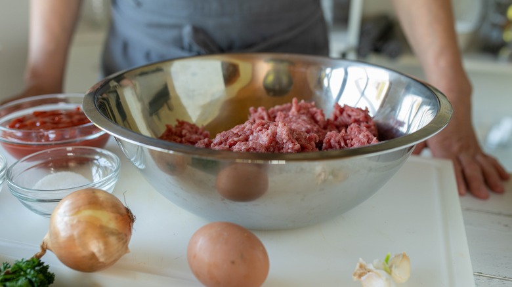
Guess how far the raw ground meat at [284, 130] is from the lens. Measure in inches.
20.1 inches.
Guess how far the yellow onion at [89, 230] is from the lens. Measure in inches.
17.7 inches.
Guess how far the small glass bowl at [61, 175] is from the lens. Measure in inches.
22.1 inches.
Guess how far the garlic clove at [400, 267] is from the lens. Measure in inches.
18.0 inches.
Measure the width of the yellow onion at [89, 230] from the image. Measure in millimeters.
71 millimeters.
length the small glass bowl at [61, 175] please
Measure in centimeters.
9.9 centimeters.
